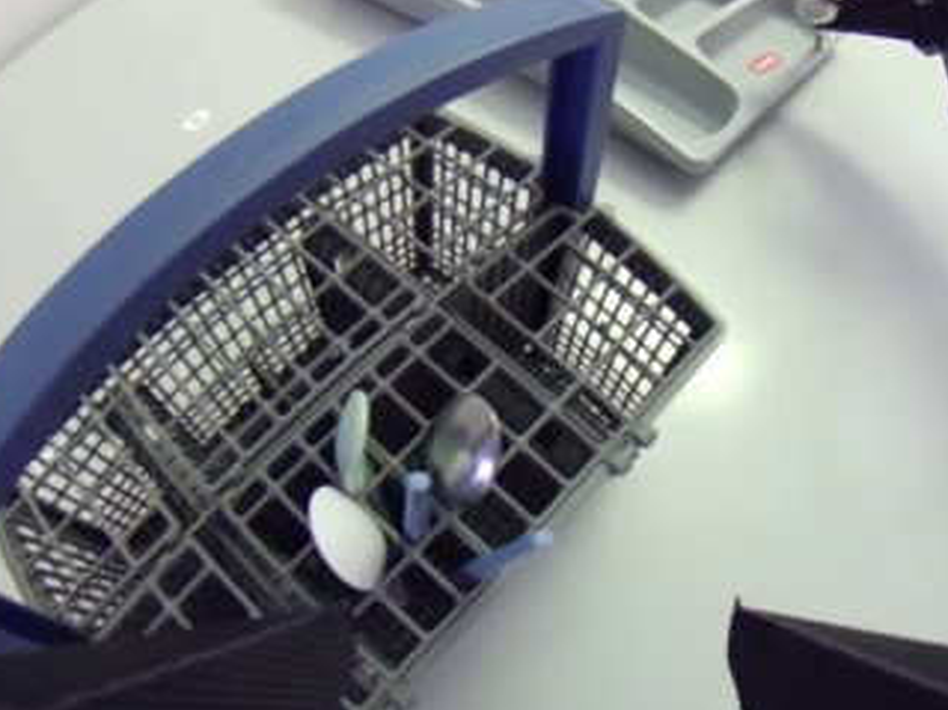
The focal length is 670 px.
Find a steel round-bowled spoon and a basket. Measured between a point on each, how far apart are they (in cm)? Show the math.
Steel round-bowled spoon: pixel (468, 438), depth ≈ 17.0 cm
Basket: pixel (506, 295), depth ≈ 21.2 cm
Difference in the image plane ≈ 4.7 cm
Depth difference = 21.2 - 17.0 = 4.2 cm
Straight-line distance = √(difference in the image plane² + depth difference²) = √(4.7² + 4.2²) = 6.3 cm
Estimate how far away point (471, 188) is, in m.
0.23
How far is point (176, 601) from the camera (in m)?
0.16
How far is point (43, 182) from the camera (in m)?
0.34
